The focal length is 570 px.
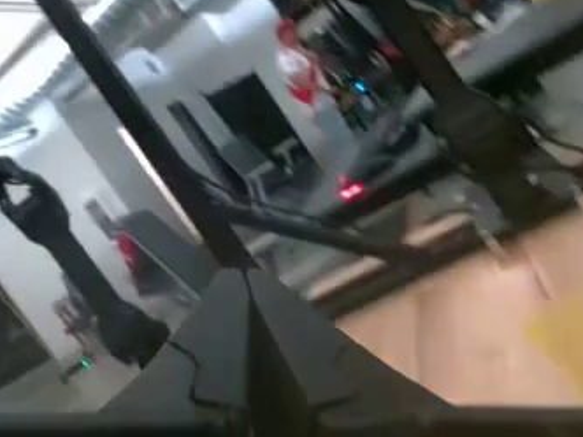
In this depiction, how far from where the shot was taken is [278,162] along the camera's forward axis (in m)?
5.661

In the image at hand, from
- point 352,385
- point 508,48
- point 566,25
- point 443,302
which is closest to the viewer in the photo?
point 352,385

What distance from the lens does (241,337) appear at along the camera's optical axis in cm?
7.8

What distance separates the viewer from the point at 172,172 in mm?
802

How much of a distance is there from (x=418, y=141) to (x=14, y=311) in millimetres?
5360

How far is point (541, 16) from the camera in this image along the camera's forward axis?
117.6 cm

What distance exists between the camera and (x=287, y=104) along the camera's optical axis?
5.619m

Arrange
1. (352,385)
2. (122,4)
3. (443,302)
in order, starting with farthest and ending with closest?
(122,4) > (443,302) > (352,385)

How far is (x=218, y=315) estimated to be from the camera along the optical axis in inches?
3.31

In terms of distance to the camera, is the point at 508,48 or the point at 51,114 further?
the point at 51,114

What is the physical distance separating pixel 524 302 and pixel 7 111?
5.556 m

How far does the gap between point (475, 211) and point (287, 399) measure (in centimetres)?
80.9

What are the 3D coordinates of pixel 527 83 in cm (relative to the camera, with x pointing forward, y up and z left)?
(101.7, 22.6, -38.5)

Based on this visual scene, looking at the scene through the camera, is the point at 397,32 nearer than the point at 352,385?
No

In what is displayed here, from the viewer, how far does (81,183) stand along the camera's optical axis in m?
5.388

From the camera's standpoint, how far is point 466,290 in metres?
0.704

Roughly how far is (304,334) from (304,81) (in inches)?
209.88

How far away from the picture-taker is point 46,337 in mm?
5557

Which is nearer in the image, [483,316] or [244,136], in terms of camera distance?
[483,316]

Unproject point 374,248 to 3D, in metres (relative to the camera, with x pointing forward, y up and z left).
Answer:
(0.804, -0.040, -0.108)

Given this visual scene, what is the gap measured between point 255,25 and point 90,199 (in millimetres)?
2343

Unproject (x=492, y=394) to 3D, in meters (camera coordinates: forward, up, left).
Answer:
(0.513, -0.146, -0.163)

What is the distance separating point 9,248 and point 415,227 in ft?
17.502
